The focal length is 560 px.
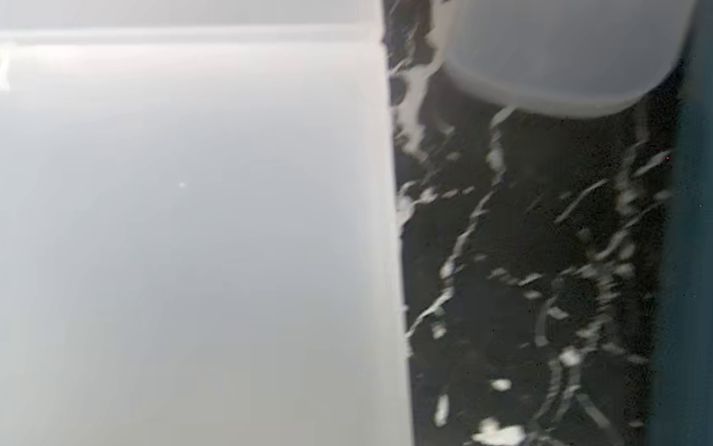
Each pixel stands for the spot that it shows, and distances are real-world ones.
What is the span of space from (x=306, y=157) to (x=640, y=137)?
0.624 feet

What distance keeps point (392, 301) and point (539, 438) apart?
163mm

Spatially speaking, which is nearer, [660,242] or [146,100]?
[146,100]

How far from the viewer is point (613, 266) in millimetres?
238

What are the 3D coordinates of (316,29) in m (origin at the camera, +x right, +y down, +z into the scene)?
(-0.007, -0.029, 0.092)

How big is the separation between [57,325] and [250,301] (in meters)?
0.028

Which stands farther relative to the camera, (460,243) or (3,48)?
(460,243)

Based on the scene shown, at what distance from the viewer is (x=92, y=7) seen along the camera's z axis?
0.078 metres

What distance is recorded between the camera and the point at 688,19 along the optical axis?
9.36 inches

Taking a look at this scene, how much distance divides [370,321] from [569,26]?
0.185 metres

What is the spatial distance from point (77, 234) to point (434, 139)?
191mm

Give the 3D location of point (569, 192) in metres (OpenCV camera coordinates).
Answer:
(0.072, -0.010, 0.243)

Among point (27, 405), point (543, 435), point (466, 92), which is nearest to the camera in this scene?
point (27, 405)

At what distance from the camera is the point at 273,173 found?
0.278 ft

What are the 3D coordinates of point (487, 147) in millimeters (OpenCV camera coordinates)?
(46, -27, 247)

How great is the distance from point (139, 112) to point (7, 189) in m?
0.022

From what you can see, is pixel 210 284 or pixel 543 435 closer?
pixel 210 284

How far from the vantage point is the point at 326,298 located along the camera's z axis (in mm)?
84

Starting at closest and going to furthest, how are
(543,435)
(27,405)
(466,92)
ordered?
(27,405) → (543,435) → (466,92)

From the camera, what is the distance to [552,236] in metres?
0.240

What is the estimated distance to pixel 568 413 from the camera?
230 millimetres

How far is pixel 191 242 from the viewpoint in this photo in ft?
0.258

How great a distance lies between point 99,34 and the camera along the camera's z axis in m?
0.078
